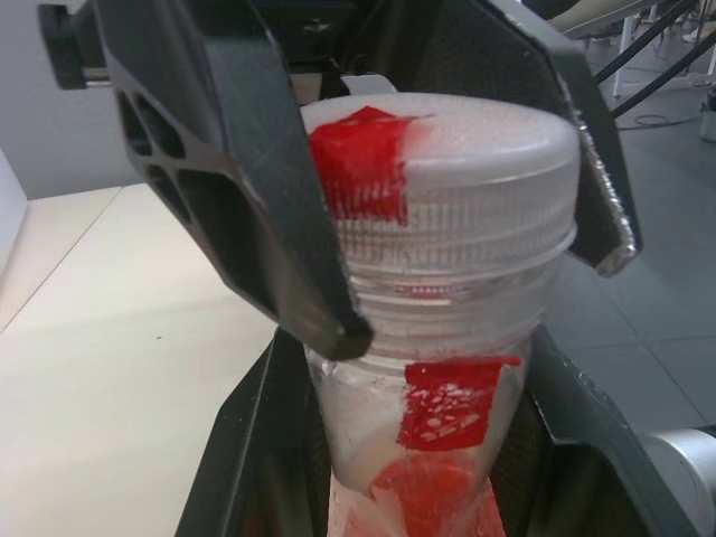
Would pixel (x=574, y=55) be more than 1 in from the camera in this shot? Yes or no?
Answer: Yes.
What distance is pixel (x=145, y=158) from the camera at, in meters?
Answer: Roughly 0.065 m from the viewpoint.
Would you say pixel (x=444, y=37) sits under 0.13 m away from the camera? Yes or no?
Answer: Yes.
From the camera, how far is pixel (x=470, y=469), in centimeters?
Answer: About 5.9 cm.
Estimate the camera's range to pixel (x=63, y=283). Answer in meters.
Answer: Approximately 0.424 m.
